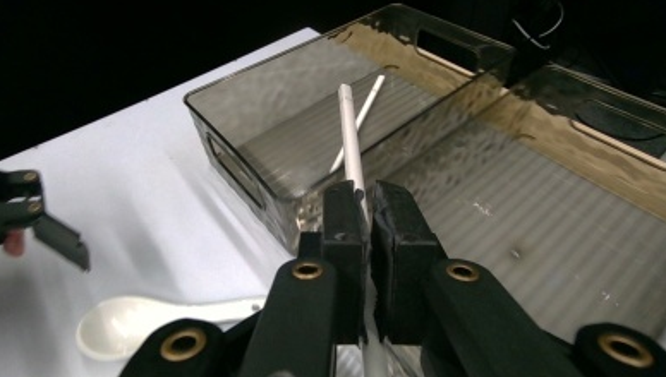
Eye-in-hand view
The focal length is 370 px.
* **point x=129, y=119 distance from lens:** 16.9 in
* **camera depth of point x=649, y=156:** 11.7 in
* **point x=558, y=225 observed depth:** 11.8 in
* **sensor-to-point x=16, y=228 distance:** 8.9 in
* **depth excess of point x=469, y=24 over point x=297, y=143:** 36.4 in
